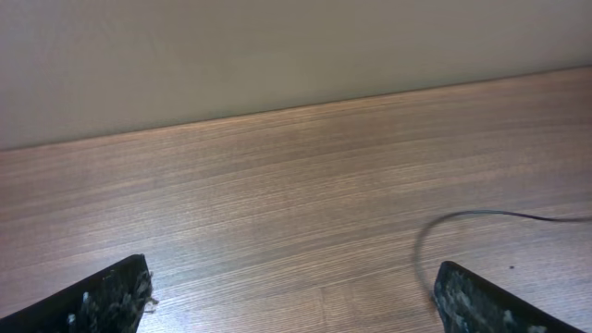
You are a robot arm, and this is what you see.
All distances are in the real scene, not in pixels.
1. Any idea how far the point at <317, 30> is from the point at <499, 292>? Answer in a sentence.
As the crow flies, the point at <317, 30> to the point at <499, 292> is 38.9 centimetres.
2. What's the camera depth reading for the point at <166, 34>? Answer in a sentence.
Relative to the camera, the point at <166, 34> sits at a depth of 36.6 centimetres.
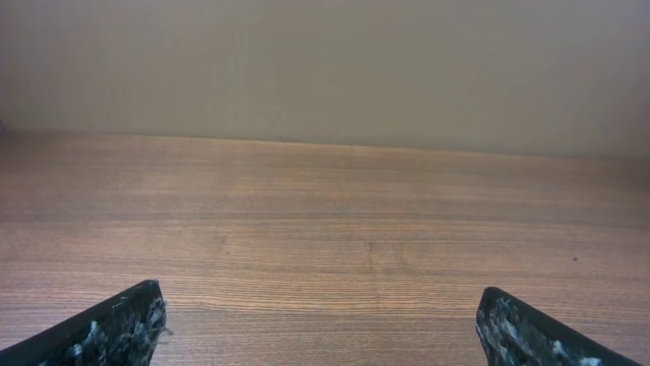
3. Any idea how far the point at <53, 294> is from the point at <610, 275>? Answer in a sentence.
As the crow flies, the point at <53, 294> to the point at <610, 275> is 56.9 centimetres.
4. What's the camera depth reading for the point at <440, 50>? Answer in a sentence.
Relative to the camera, the point at <440, 50> sits at a depth of 56.2 centimetres.
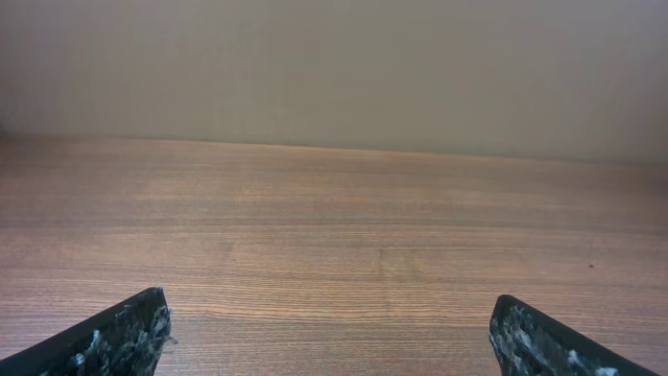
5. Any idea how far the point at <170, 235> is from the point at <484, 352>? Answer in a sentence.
As the crow flies, the point at <170, 235> to the point at <484, 352> is 33.8 centimetres.
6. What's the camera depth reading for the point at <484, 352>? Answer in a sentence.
Relative to the camera, the point at <484, 352> sits at a depth of 27.9 centimetres.
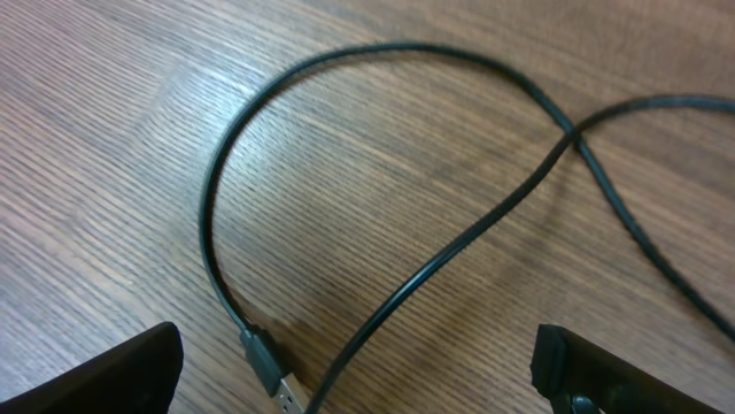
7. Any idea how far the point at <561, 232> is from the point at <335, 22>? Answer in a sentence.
As the crow flies, the point at <561, 232> to the point at <335, 22> is 12.0 centimetres.
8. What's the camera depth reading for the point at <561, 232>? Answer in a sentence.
Relative to the camera, the point at <561, 232> sits at a depth of 12.8 centimetres.
